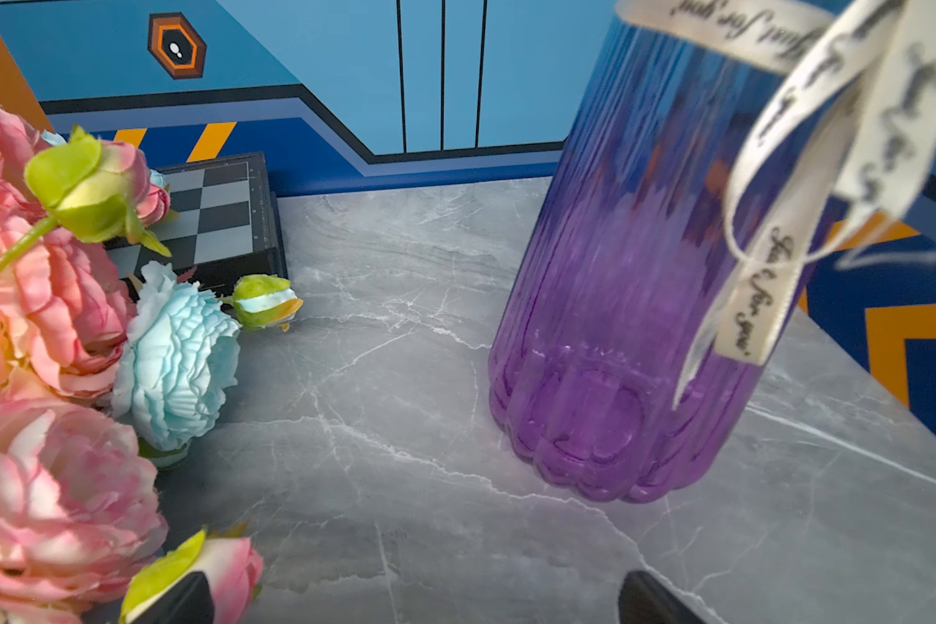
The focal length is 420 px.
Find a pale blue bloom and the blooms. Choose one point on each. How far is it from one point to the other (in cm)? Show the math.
Pale blue bloom: at (178, 361), depth ≈ 15.9 cm
Blooms: at (8, 485), depth ≈ 10.5 cm
Gap across the image ≈ 3.1 cm
Depth gap = 15.9 − 10.5 = 5.4 cm
Distance = √(gap across the image² + depth gap²) = √(3.1² + 5.4²) = 6.2 cm
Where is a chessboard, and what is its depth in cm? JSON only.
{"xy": [212, 212], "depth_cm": 30.6}
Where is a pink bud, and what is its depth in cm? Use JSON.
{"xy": [234, 574], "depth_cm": 10.7}
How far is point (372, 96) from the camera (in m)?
0.39
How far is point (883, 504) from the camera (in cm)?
18.7
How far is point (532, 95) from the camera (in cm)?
39.9
